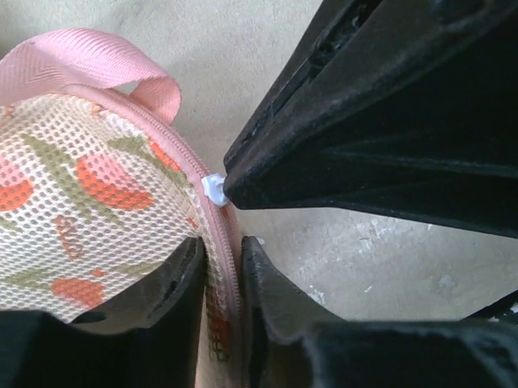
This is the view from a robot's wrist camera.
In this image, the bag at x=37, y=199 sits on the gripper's left.
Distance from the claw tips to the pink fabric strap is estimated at 83 mm.
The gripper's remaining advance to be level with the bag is 9 mm.
